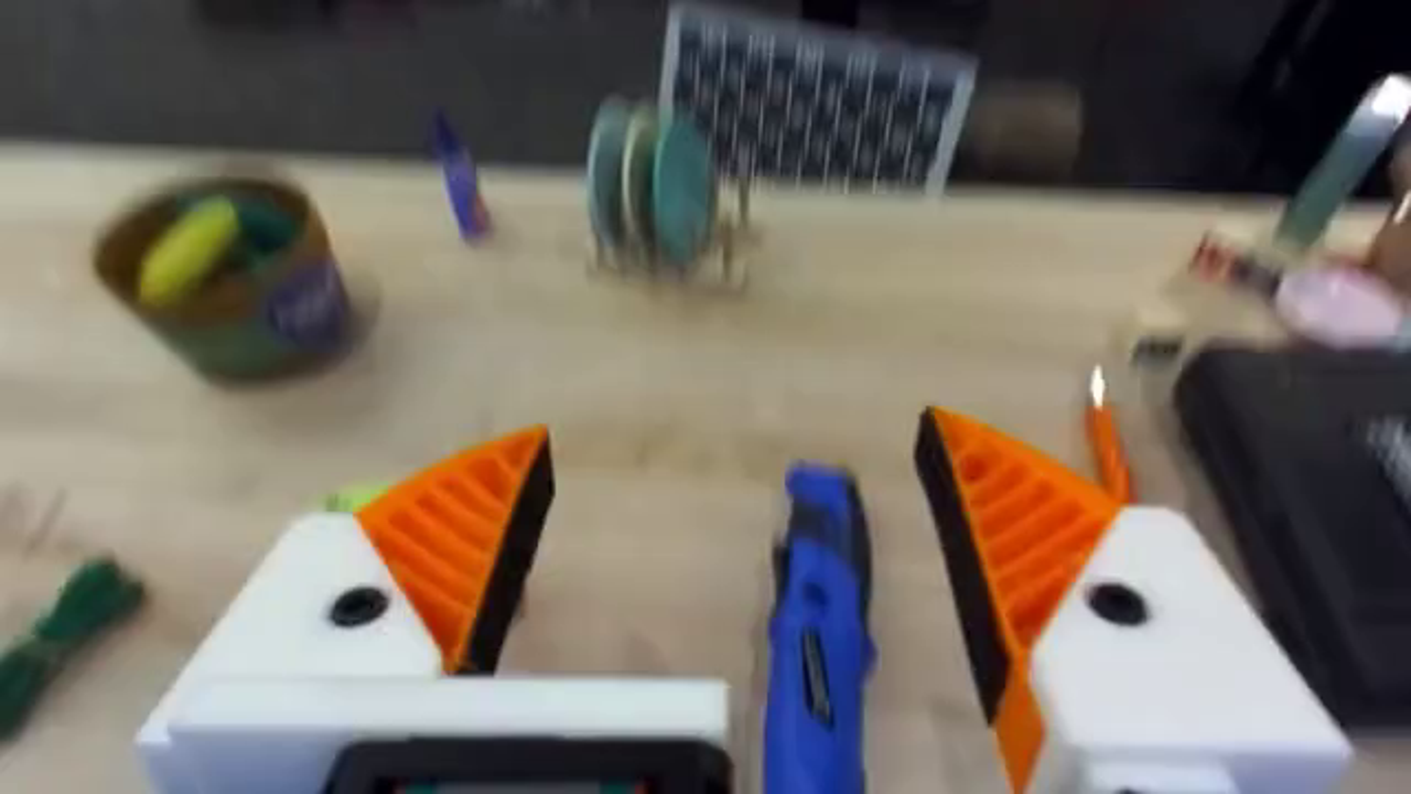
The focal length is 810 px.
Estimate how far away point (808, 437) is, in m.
0.539
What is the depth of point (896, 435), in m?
0.540
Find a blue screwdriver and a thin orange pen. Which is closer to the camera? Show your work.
Blue screwdriver: at (821, 596), depth ≈ 42.6 cm
Thin orange pen: at (1103, 431), depth ≈ 52.8 cm
Comparison: 42.6 < 52.8
Closer: blue screwdriver
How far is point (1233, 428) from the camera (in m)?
0.479
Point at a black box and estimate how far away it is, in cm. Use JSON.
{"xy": [1312, 508], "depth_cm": 43.4}
